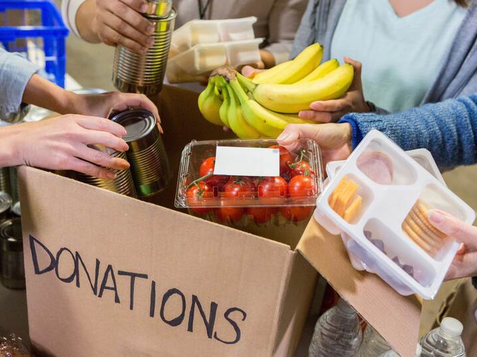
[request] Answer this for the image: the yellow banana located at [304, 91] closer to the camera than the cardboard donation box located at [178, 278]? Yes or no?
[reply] No
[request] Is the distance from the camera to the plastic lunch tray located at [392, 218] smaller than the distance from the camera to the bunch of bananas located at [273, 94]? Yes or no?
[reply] Yes
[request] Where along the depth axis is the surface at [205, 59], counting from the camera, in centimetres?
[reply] 128.9cm, roughly.
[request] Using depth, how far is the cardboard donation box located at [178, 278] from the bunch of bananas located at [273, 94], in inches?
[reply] That's roughly 13.4in.
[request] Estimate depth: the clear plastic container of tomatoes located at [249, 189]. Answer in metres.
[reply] Somewhere near 0.998m.
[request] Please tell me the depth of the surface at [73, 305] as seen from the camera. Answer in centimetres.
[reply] Depth: 107.7cm.
